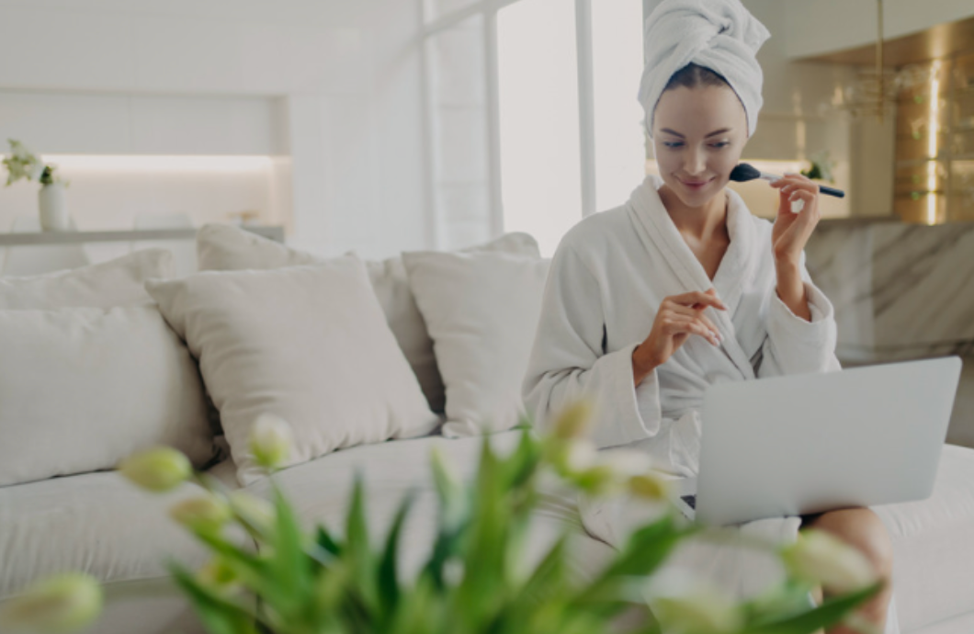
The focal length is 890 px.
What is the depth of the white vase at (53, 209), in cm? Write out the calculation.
Endpoints: (50, 183), (55, 231)
Physical size ≈ 22.3 cm
Apparent size = √((55 - 50)² + (231 - 183)²) = 48 px
Distance = focal length · physical size / apparent size = 890 · 22.3 / 48 = 413.5 cm
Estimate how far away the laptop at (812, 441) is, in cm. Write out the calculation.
Endpoints: (699, 457), (948, 428)
Physical size ≈ 30.1 cm
Apparent size = √((948 - 699)² + (457 - 428)²) = 251 px
Distance = focal length · physical size / apparent size = 890 · 30.1 / 251 = 106.7 cm
